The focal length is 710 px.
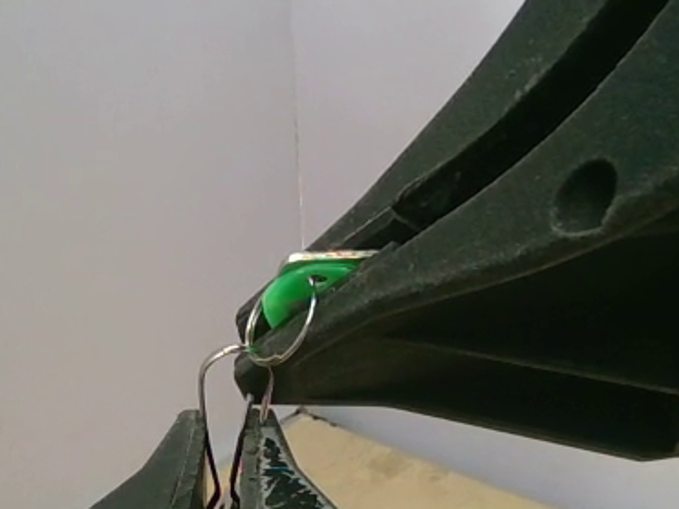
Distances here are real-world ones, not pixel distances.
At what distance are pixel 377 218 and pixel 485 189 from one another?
22mm

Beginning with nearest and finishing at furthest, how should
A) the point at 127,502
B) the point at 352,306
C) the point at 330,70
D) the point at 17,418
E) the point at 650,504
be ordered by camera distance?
the point at 127,502 → the point at 352,306 → the point at 17,418 → the point at 650,504 → the point at 330,70

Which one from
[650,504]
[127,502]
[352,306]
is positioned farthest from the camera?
[650,504]

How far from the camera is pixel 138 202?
0.703m

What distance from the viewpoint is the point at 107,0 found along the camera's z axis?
64.8cm

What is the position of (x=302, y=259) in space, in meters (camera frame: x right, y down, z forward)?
(-0.007, 0.001, 0.124)

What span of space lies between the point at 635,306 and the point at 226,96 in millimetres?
705

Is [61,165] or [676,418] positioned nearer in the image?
[676,418]

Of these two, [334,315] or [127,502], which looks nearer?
[127,502]

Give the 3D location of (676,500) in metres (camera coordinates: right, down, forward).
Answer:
(0.314, 0.230, 0.678)

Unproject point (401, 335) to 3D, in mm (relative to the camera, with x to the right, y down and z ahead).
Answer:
(10, 14, 119)

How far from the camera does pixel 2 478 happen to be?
0.618m

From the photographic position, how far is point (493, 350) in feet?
0.380

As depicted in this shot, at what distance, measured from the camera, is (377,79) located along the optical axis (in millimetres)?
787

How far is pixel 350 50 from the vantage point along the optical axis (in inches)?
31.55

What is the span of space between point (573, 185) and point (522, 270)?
0.47 inches

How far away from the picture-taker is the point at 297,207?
0.895m

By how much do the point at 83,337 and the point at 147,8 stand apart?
12.69 inches

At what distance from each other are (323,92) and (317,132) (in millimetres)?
47

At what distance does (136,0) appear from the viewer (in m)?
0.671

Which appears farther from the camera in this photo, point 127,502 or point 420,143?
point 420,143

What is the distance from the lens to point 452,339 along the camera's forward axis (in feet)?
0.385

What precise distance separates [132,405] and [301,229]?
309 mm
